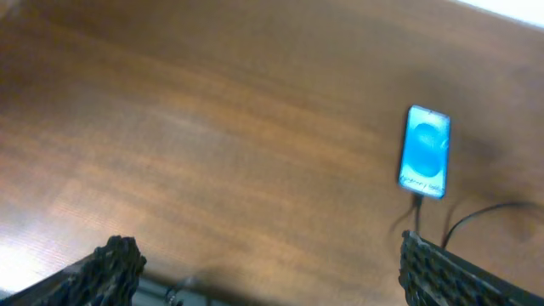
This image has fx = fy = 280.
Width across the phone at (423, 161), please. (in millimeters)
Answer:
roughly 77 millimeters
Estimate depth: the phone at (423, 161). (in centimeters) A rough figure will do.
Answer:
roughly 45 centimeters
